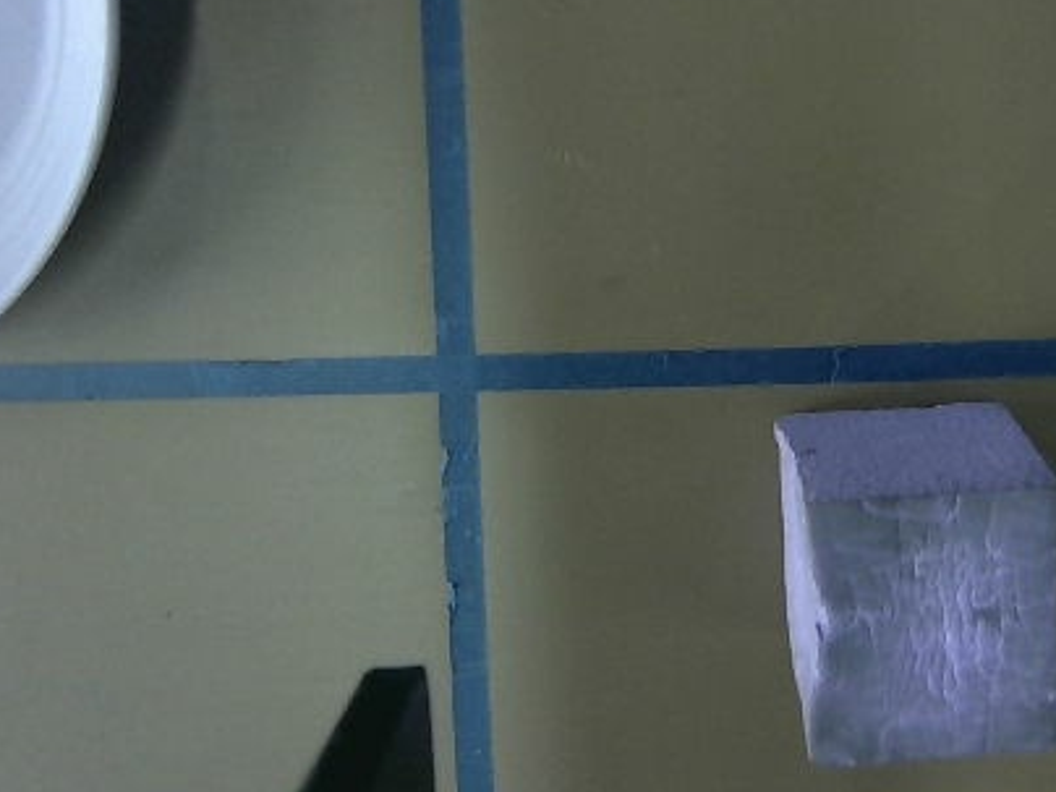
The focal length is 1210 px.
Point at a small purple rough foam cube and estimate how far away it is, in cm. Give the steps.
Pixel: (918, 511)
Endpoints: (915, 412), (935, 756)
Size in the image = sqrt((935 - 915)**2 + (756 - 412)**2) = 345 px
Actual size ~ 8.0 cm
Distance = focal length * actual size / size in the image = 1210 * 8.0 / 345 = 28.1 cm
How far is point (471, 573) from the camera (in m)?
0.320
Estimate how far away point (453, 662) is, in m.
0.324
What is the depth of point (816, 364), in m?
0.312
